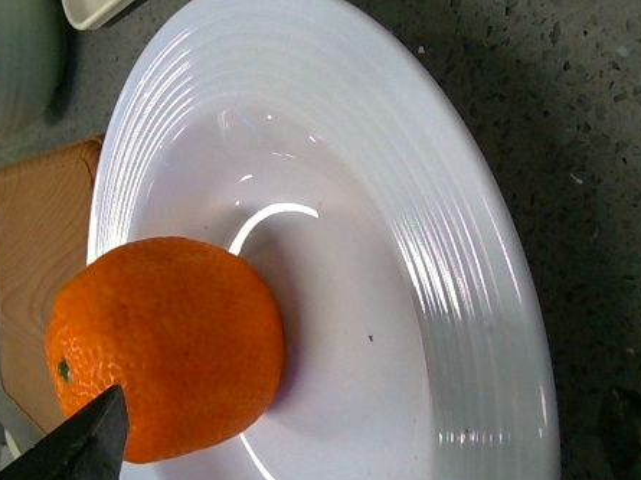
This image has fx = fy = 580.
If the gripper must move toward the orange at pixel (167, 353), should it shift right or left in the camera image?
Answer: left
If we cropped this photo down to only its right half, would the orange at pixel (167, 353) still be in it?
Answer: no
